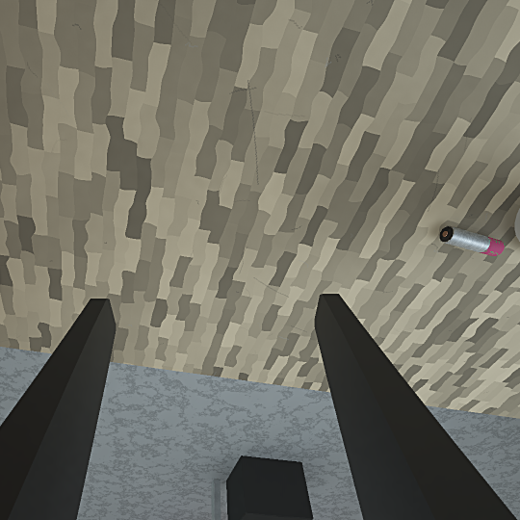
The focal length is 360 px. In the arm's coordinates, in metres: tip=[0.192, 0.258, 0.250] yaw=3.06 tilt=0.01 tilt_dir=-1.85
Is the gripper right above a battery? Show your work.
Battery: at (471, 241)
Where the gripper would land: (210, 141)
Error right in the image ≈ 0.208 m
Error up in the image ≈ -0.080 m
Image right, in the arm's axes = (cos(yaw), sin(yaw)) = (cos(3.06), sin(3.06)) = (-0.997, 0.082)
Image up, in the arm's axes = (-sin(yaw), cos(yaw)) = (-0.082, -0.997)
Move = error right * image right + error up * image up = 0.208 * (-0.997, 0.082) + (-0.080) * (-0.082, -0.997) = (-0.201, 0.097) m
New position = tip + move = (0.192, 0.258) + (-0.201, 0.097) = (-0.009, 0.355) m
Length of the move = sqrt((-0.201)^2 + 0.097^2) = 0.223 m
Lined up (within 0.02 m)? 0.223 >= 0.02, so no
